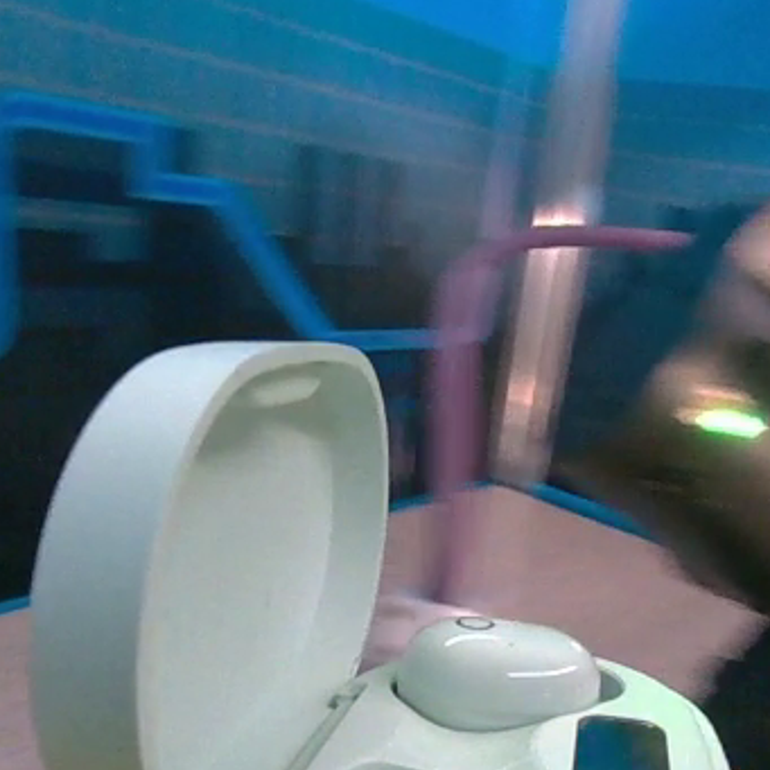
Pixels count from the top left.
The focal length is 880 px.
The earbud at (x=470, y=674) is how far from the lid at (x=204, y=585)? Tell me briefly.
Roughly 2.5 cm in a straight line.

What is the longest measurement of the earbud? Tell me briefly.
Somewhere around 2.0 cm.

